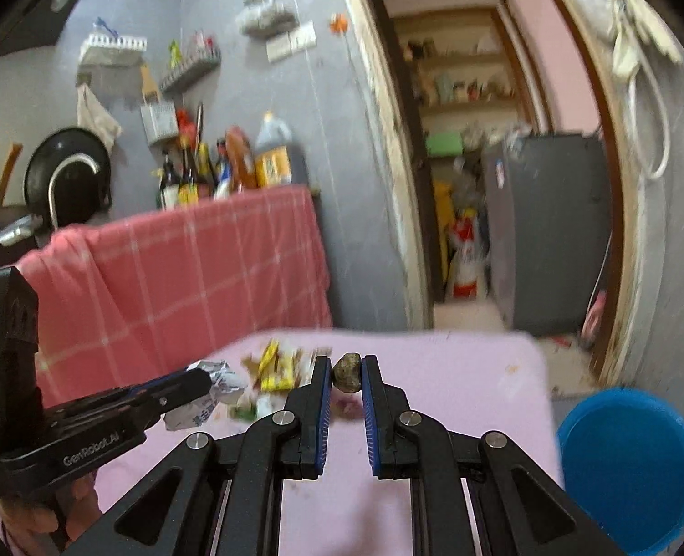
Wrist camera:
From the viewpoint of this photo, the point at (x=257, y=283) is 533 millimetres away.
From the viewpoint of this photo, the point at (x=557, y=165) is 764 millimetres away.
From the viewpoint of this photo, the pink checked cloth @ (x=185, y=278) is 382 millimetres away.
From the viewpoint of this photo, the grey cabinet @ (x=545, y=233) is 866 millimetres away.
